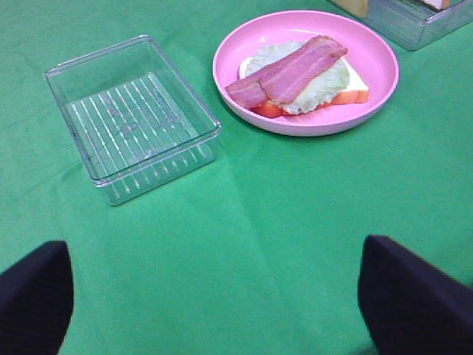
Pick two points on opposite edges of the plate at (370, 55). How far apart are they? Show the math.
Actual size ≈ 20.8 cm
Edges: (213, 73), (398, 73)
Size in pixels = 398 - 213 = 185 px
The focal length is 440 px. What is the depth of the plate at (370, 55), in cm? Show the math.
Distance from the camera = focal length · actual size / size in pixels = 440 · 20.8 / 185 = 49.5 cm
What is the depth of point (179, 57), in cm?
58.4
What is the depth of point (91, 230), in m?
0.42
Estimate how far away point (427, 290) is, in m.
0.09
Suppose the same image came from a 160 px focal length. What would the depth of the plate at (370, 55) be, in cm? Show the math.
Distance from the camera = focal length · actual size / size in pixels = 160 · 20.8 / 185 = 18.0 cm
